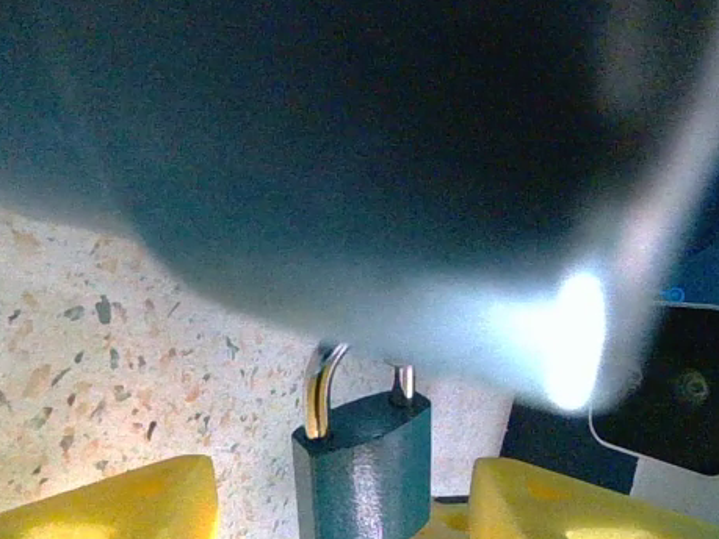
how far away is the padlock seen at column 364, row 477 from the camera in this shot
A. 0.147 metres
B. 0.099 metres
B

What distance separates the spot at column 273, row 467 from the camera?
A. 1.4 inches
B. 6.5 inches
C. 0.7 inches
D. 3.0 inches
B

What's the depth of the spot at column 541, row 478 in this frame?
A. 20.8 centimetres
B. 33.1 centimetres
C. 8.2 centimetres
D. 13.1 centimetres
C

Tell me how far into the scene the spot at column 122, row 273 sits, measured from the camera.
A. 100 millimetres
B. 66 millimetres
A

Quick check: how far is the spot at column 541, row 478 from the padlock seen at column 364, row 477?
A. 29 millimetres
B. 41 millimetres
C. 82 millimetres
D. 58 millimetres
A

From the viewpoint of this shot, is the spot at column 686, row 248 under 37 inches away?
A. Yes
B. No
A

